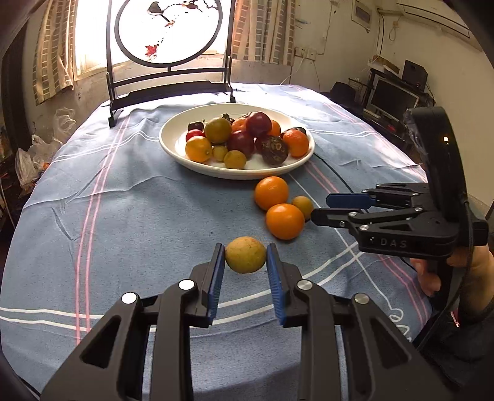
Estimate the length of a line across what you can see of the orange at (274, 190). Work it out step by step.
True size: about 3.9 cm
Edges: (254, 199), (287, 185)
Size in pixels = sqrt((287 - 254)^2 + (199 - 185)^2) = 36 px
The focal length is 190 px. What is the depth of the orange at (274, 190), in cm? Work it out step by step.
Distance = focal length * true size / size in pixels = 190 * 3.9 / 36 = 20.6 cm
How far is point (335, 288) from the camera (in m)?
0.150
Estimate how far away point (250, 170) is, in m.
0.211
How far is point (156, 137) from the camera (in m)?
0.325
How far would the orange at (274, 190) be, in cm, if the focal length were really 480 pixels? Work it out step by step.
Distance = focal length * true size / size in pixels = 480 * 3.9 / 36 = 52.0 cm
